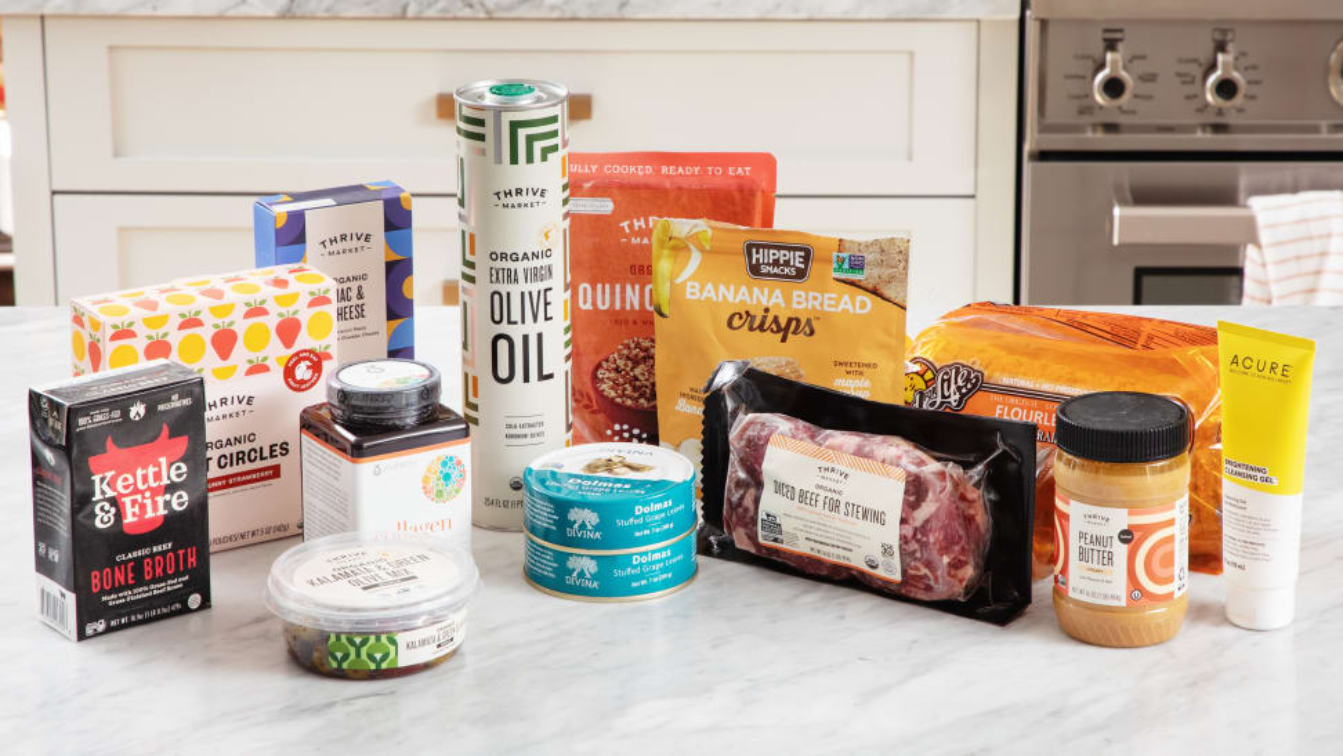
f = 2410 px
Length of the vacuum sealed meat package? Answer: 19 cm
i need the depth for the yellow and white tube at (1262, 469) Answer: 130 cm
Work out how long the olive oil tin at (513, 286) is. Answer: 26 cm
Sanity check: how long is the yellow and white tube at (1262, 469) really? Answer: 16 cm
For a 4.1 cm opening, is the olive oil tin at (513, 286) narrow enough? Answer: nope
